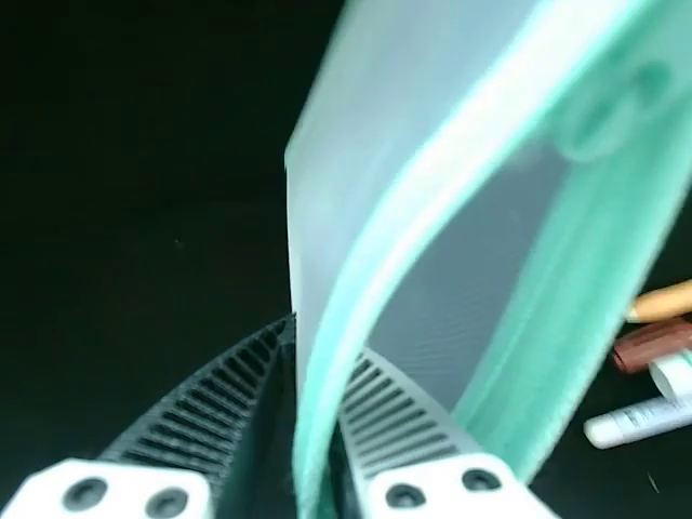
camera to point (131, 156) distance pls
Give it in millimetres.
255 mm.
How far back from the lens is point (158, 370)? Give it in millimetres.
265 mm.
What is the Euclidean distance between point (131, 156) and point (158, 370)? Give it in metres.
0.115 m.
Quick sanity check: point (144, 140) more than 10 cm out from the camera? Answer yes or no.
Yes.
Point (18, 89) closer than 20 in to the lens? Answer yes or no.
Yes.
